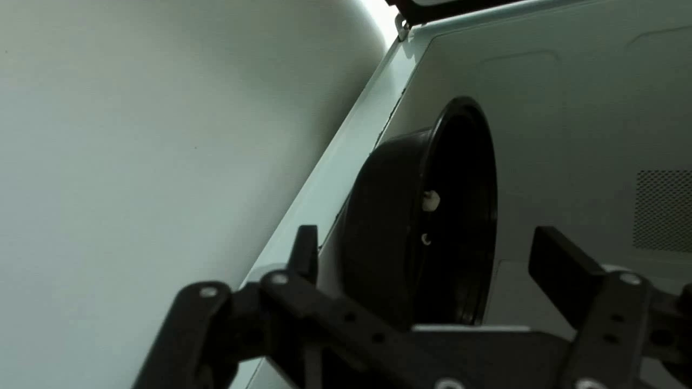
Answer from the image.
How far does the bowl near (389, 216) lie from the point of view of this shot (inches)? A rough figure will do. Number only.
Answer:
8
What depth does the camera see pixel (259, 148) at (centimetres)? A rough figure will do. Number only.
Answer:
26
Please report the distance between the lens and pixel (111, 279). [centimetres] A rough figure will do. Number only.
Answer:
18
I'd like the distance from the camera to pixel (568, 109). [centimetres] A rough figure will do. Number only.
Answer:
35
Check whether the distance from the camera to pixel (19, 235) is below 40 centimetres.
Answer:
yes
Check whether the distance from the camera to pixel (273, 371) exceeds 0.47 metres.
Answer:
no
